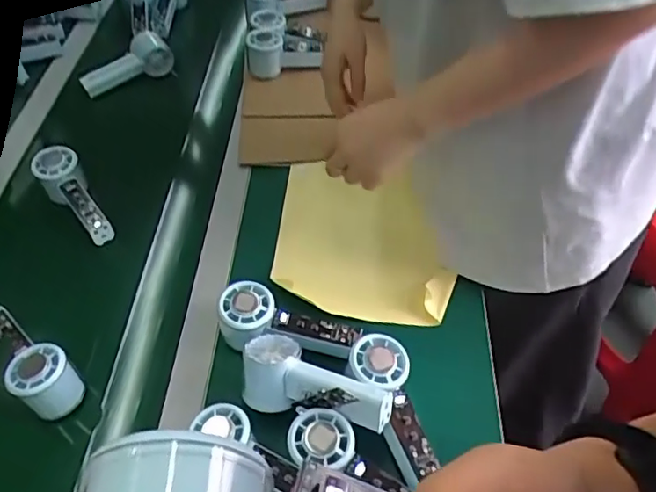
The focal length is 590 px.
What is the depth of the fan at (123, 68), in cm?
95.3
